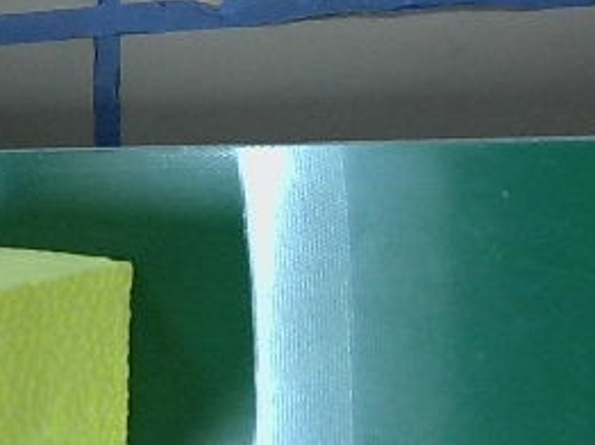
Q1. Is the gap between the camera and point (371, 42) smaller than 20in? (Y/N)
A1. Y

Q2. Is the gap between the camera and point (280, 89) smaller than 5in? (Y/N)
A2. N

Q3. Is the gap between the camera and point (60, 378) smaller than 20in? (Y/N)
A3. Y

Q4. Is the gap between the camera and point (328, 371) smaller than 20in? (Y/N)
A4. Y

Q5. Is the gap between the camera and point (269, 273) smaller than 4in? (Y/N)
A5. N

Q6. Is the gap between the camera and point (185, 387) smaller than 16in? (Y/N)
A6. Y

